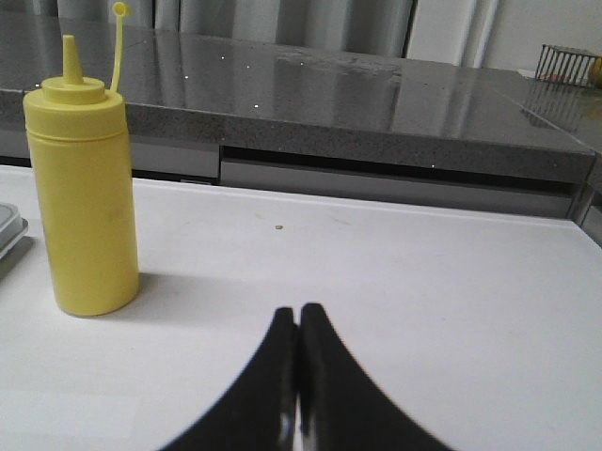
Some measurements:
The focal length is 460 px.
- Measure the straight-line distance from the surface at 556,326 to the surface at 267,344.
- 39.9 cm
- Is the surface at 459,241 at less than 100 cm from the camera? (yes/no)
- Yes
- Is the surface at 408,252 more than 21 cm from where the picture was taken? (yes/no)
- Yes
